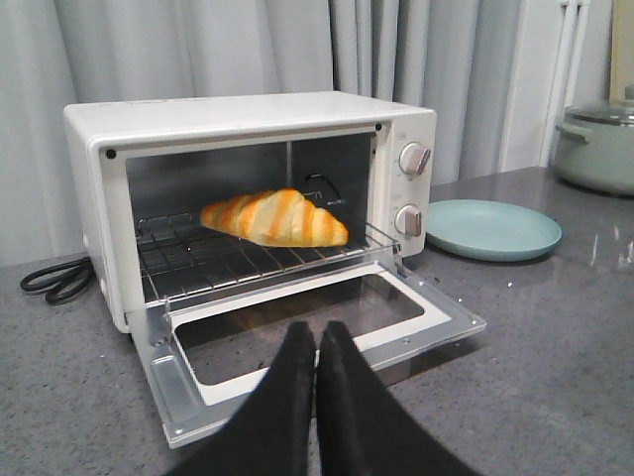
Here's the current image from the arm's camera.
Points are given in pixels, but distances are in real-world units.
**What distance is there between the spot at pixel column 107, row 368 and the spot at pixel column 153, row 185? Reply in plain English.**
The distance separating the spot at pixel column 107, row 368 and the spot at pixel column 153, row 185 is roughly 24.5 cm.

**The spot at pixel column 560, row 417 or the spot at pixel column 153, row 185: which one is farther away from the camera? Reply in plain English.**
Of the spot at pixel column 560, row 417 and the spot at pixel column 153, row 185, the camera is farther from the spot at pixel column 153, row 185.

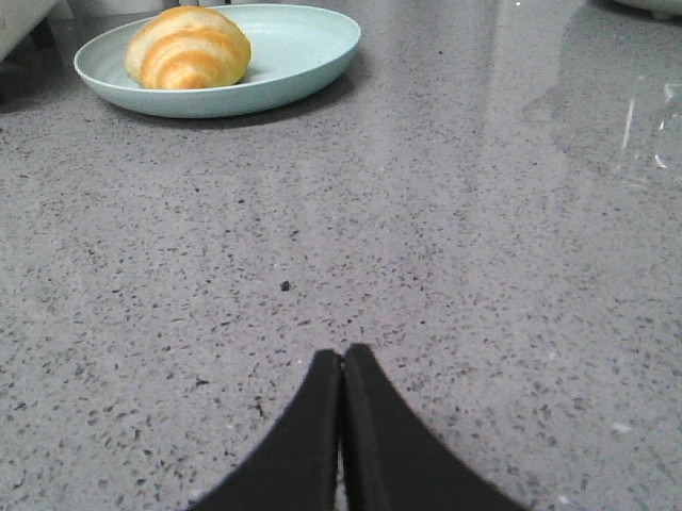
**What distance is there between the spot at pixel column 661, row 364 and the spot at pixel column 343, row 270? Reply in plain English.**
The distance separating the spot at pixel column 661, row 364 and the spot at pixel column 343, row 270 is roughly 11.3 cm.

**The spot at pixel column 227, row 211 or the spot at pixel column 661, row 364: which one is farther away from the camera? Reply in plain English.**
Of the spot at pixel column 227, row 211 and the spot at pixel column 661, row 364, the camera is farther from the spot at pixel column 227, row 211.

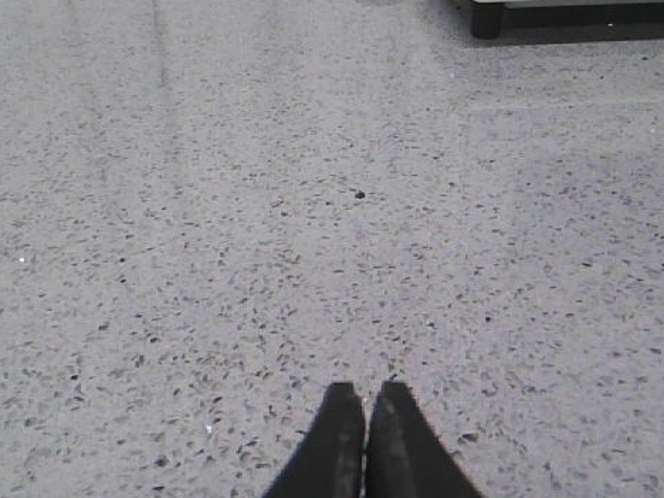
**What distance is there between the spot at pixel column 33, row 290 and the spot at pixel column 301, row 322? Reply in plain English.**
The distance separating the spot at pixel column 33, row 290 and the spot at pixel column 301, row 322 is roughly 8.5 cm.

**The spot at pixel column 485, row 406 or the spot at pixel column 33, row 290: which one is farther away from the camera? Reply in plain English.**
Of the spot at pixel column 485, row 406 and the spot at pixel column 33, row 290, the camera is farther from the spot at pixel column 33, row 290.

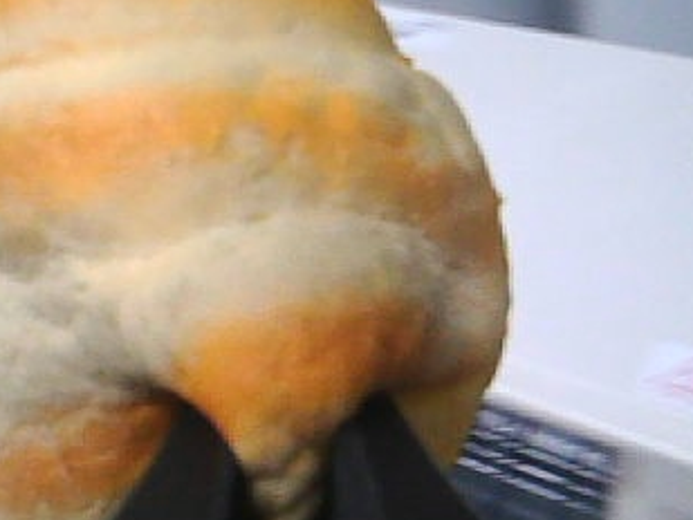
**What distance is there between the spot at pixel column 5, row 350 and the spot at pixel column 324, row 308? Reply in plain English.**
The distance separating the spot at pixel column 5, row 350 and the spot at pixel column 324, row 308 is roughly 3.4 cm.

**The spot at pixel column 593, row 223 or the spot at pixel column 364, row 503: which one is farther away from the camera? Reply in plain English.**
Of the spot at pixel column 593, row 223 and the spot at pixel column 364, row 503, the camera is farther from the spot at pixel column 593, row 223.

